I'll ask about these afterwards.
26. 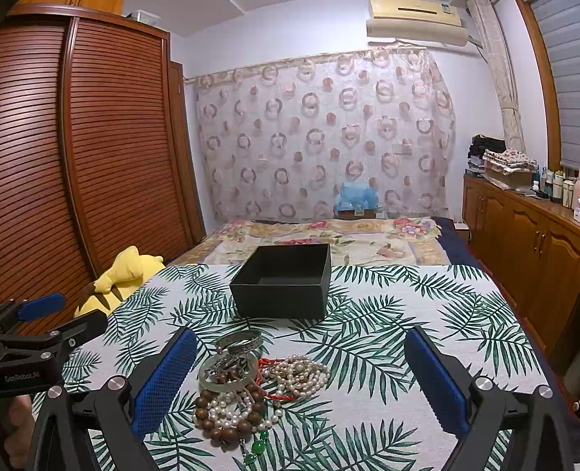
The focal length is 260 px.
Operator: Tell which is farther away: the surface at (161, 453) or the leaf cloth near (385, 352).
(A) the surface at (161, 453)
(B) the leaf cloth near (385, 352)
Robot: B
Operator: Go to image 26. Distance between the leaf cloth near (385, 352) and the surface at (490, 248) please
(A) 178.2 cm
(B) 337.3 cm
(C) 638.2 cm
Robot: A
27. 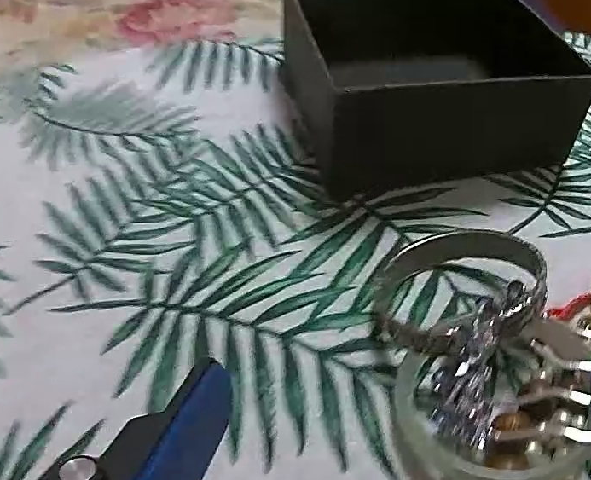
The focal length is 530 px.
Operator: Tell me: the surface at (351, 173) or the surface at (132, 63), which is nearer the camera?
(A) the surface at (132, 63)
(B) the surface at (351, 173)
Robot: B
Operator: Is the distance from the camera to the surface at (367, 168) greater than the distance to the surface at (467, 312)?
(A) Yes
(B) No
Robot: A
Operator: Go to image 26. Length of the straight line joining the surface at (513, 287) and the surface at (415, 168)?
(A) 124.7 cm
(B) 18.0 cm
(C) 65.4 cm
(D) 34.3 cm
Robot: A
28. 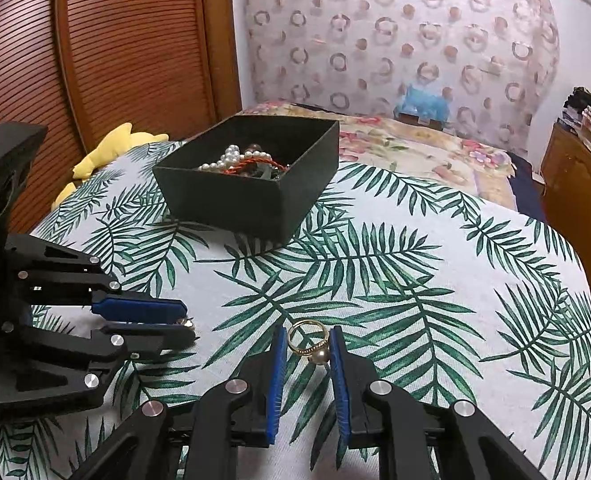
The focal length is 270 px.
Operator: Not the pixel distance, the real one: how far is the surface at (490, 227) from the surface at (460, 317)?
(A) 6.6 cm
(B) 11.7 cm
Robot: B
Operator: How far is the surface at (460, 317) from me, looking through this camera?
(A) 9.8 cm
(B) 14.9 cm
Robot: B
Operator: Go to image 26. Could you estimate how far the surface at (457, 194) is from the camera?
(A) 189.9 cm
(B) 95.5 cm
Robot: A
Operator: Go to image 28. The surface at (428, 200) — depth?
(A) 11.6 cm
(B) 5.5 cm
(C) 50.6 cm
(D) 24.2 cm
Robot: D
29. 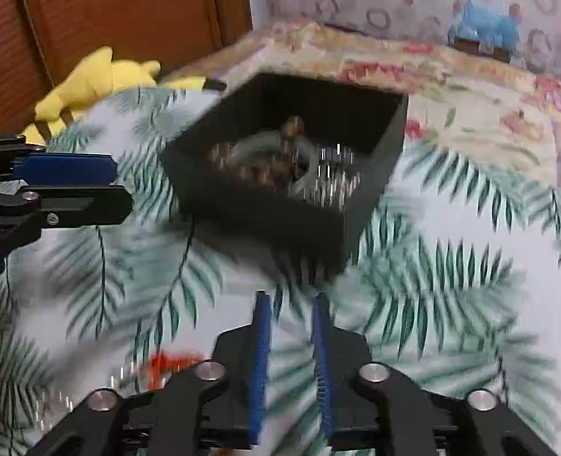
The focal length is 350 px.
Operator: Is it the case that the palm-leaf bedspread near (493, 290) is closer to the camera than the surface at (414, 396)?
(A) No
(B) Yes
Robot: A
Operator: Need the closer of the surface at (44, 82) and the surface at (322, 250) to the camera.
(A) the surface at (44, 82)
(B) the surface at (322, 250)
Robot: B
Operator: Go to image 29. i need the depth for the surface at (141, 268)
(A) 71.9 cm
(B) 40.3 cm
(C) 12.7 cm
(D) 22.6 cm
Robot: D
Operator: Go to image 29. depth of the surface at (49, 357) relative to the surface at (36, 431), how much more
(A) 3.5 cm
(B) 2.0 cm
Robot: A
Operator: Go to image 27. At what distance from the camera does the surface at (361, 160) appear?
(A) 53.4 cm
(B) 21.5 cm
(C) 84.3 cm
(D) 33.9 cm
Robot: B
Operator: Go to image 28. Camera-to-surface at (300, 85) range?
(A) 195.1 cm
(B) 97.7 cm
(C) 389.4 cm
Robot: A
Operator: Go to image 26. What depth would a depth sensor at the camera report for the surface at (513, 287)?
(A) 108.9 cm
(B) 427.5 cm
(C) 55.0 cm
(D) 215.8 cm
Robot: A
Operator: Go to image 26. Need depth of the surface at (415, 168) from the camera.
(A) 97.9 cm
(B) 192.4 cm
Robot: B
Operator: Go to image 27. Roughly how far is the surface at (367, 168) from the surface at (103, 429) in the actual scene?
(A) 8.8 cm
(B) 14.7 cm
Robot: B
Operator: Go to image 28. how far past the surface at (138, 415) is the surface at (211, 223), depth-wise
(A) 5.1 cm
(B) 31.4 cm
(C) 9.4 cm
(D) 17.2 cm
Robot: D
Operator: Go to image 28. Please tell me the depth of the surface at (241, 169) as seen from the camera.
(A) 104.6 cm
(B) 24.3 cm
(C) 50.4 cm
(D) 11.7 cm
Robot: B
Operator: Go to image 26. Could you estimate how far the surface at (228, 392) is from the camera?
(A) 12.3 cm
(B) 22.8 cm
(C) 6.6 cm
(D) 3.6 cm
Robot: B
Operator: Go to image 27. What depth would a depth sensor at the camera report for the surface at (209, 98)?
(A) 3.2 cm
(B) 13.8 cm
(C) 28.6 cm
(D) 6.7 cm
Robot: C
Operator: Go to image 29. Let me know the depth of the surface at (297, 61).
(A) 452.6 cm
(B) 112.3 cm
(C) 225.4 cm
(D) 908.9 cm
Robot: B
